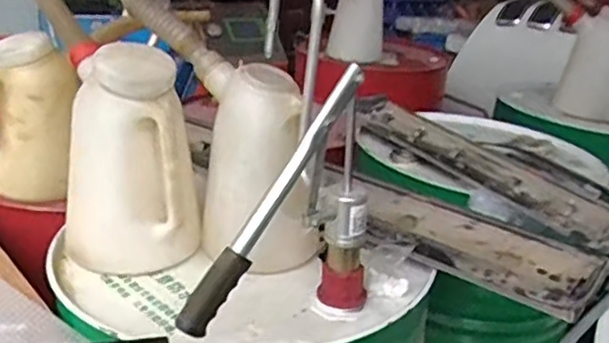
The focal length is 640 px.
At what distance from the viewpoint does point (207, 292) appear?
68.0 centimetres

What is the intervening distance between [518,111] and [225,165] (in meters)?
1.205

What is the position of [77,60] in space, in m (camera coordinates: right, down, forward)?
(-0.329, -0.161, 0.925)

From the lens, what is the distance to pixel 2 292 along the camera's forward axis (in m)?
0.856

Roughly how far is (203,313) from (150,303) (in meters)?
0.194

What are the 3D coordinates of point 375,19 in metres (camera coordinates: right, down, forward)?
(0.254, -0.541, 2.261)

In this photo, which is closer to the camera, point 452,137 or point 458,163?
point 458,163

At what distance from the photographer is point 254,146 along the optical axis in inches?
34.14

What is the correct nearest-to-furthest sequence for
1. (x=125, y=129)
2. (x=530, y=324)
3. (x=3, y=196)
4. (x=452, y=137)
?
(x=125, y=129), (x=3, y=196), (x=530, y=324), (x=452, y=137)

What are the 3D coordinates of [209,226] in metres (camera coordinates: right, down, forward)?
(-0.141, 0.082, 0.947)

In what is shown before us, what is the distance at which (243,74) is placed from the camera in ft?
2.877

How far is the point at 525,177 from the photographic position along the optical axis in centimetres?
130.8

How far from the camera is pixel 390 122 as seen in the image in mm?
1524

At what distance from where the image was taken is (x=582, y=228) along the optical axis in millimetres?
1108

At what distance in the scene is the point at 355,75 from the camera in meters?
0.727

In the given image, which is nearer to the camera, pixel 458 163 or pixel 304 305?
pixel 304 305

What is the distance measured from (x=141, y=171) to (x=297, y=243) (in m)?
0.234

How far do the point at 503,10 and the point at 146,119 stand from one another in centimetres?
223.3

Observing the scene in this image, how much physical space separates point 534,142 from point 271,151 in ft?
3.140

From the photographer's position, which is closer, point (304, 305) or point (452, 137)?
point (304, 305)

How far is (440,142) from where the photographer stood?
1.430 metres

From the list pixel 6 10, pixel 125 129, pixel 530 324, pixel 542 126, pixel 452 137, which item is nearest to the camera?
pixel 125 129

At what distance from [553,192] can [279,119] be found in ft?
2.162
